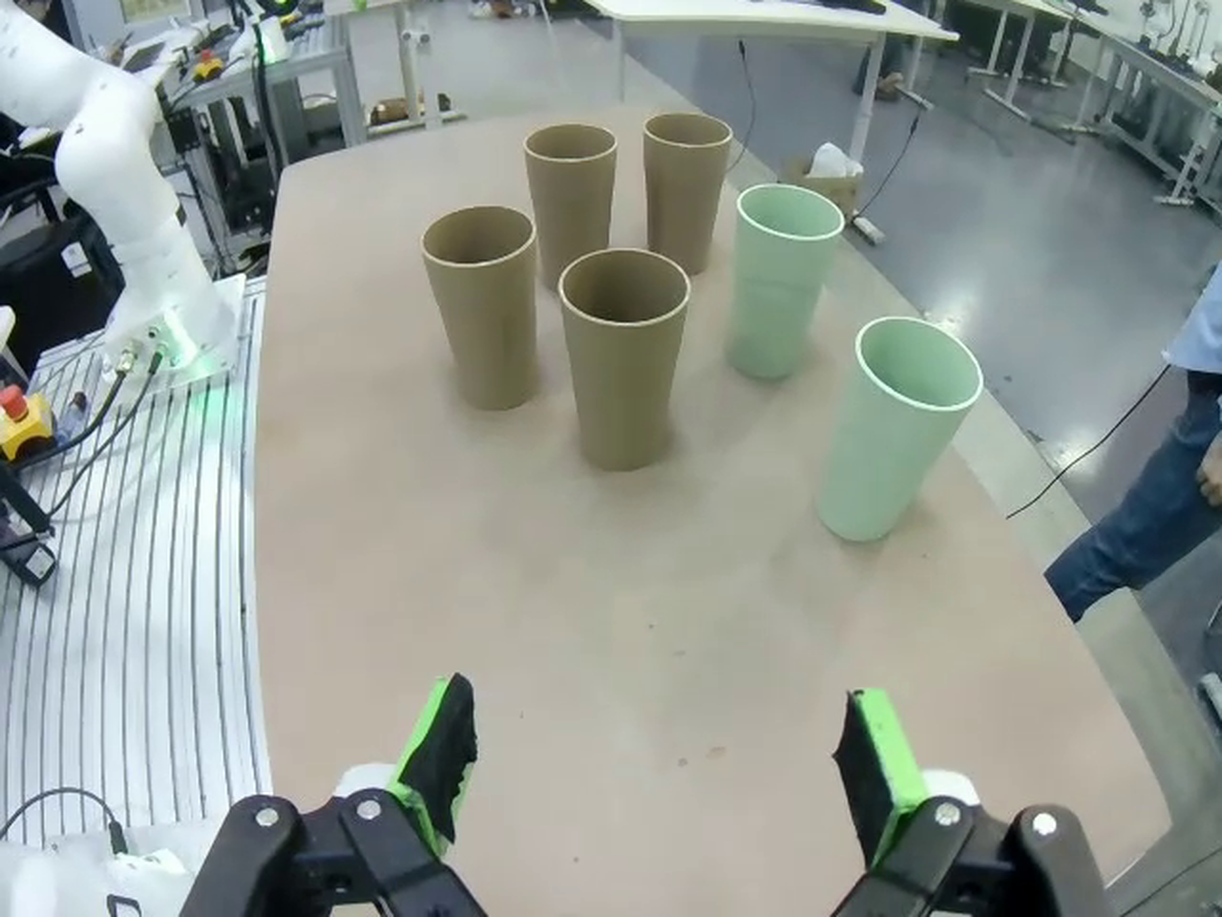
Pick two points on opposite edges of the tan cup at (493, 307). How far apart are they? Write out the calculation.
Real span ≈ 7.2 cm
Edge pixels: (440, 309), (534, 307)
Span in the image = √((534 - 440)² + (309 - 307)²) = 94 px
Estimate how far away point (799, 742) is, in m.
0.411
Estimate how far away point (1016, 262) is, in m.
2.393
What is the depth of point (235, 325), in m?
0.873
